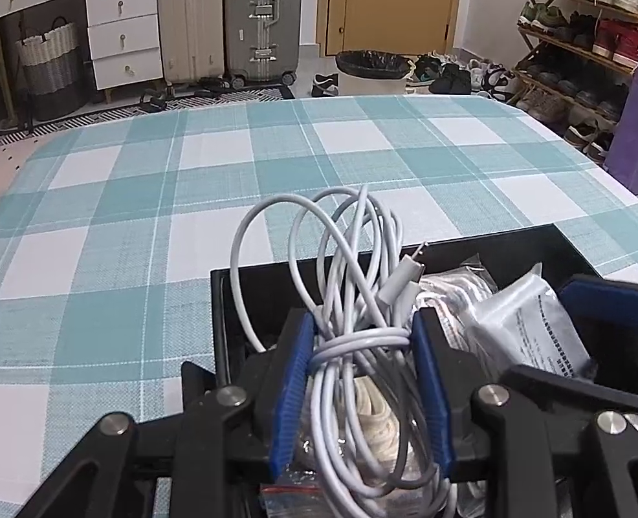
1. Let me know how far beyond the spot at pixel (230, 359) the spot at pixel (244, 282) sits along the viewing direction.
Looks like 28 mm.
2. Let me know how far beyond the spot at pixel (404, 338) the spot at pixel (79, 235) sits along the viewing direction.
Looks like 170 mm.
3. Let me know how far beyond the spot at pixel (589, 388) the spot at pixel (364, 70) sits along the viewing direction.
Looks like 1000 mm.
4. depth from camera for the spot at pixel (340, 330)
The camera is 129 mm from the spot at pixel (340, 330).
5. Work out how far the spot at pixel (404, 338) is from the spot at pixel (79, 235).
I get 283 mm.
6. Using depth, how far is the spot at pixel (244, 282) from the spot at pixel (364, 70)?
I'd say 1109 mm.
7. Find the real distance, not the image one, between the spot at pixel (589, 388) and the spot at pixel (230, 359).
Somewhere around 119 mm.
